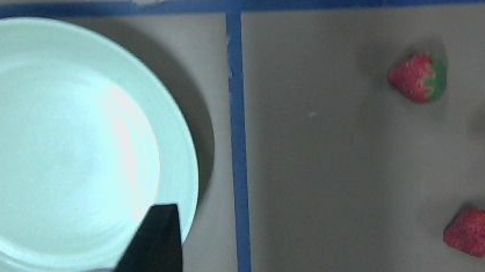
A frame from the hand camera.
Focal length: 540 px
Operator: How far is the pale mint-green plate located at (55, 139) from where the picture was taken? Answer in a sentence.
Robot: The image puts the pale mint-green plate located at (55, 139) at a depth of 36.2 cm.
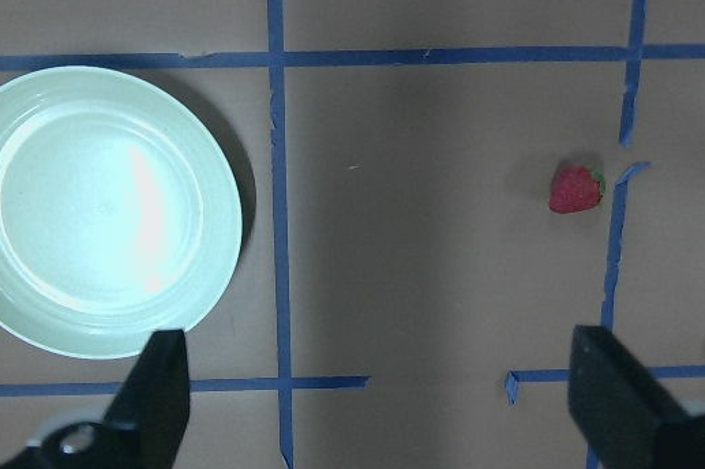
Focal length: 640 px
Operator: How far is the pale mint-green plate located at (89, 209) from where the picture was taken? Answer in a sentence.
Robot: The image puts the pale mint-green plate located at (89, 209) at a depth of 43.9 cm.
